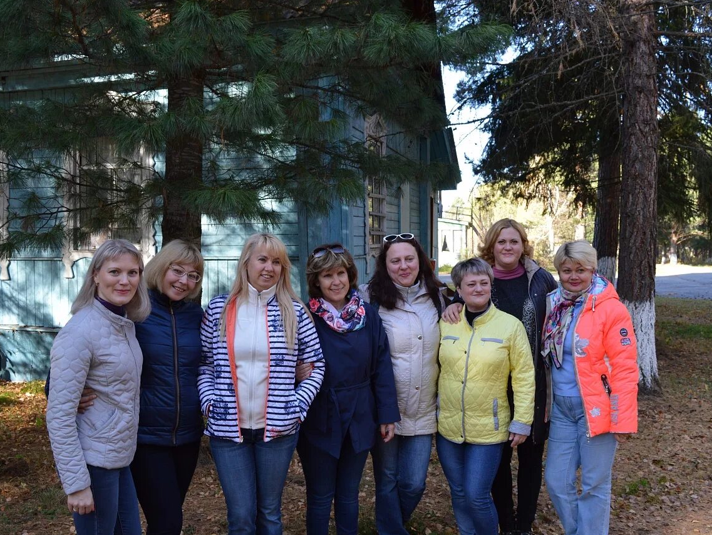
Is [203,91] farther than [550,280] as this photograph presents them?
Yes

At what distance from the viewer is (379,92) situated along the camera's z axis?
5.02m

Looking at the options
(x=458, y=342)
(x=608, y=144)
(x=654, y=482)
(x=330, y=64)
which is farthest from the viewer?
(x=608, y=144)

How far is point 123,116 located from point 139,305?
1886 millimetres

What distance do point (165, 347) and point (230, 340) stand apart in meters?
0.30

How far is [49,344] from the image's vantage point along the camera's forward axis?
8.69m

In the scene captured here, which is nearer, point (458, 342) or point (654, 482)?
point (458, 342)

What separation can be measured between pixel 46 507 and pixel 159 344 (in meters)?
2.69

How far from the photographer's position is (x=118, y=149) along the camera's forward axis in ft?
12.5

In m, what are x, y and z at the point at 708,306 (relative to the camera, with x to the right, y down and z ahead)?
(10.61, 1.17, 17.89)

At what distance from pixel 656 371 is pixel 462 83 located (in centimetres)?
525

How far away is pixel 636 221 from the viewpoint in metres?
7.45

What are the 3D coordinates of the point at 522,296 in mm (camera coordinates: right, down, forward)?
(1006, 174, 3604)

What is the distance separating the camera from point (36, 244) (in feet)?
14.6

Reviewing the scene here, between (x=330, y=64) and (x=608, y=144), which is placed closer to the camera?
(x=330, y=64)

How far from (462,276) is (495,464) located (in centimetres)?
105

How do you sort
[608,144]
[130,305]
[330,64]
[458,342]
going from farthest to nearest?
[608,144] → [330,64] → [458,342] → [130,305]

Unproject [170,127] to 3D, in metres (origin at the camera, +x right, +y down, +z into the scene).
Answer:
(-1.16, -0.88, 3.77)

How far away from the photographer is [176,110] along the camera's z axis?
13.9 ft

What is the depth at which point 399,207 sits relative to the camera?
11574 mm

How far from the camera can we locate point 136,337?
9.29 ft

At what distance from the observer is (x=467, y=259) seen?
3.51 metres

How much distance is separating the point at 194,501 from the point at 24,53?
341cm
